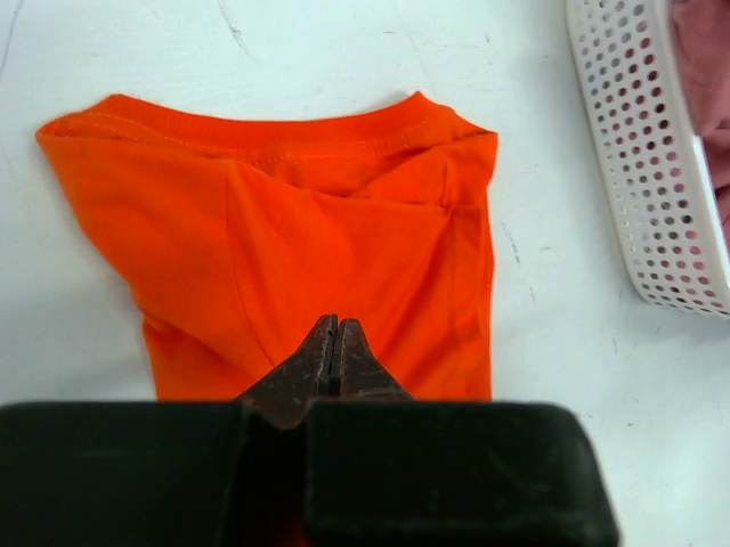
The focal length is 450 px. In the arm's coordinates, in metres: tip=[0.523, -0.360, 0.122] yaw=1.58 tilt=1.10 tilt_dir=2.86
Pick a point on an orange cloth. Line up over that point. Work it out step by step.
Orange cloth: at (244, 230)
Spot straight below the gripper: (262, 331)
Offset right in the image ≈ -0.012 m
Offset up in the image ≈ 0.051 m
Image right, in the arm's axes = (cos(yaw), sin(yaw)) = (cos(1.58), sin(1.58)) = (-0.009, 1.000)
Image up, in the arm's axes = (-sin(yaw), cos(yaw)) = (-1.000, -0.009)
Move = offset right × image right + offset up × image up = -0.012 × (-0.009, 1.000) + 0.051 × (-1.000, -0.009) = (-0.051, -0.012) m
New position = tip + move = (0.523, -0.360) + (-0.051, -0.012) = (0.472, -0.372) m
Length of the move = √((-0.051)² + (-0.012)²) = 0.052 m
Lined up before moving (within 0.02 m)? 0.052 ≥ 0.02, so no
